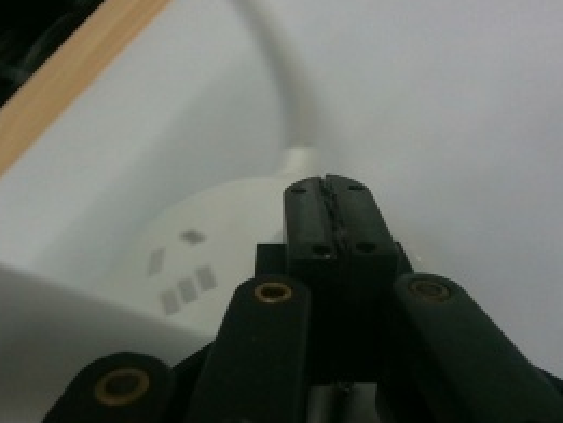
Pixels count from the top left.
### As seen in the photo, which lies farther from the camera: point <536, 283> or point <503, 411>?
point <536, 283>

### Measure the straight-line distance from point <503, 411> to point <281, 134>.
14.0 cm

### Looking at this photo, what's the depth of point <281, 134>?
17.9 cm

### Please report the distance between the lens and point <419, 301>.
7.2 cm

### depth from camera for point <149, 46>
24.1 cm

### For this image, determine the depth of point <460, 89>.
15.2 cm

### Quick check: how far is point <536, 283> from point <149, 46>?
20.9 cm

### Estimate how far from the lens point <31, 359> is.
6.6 cm

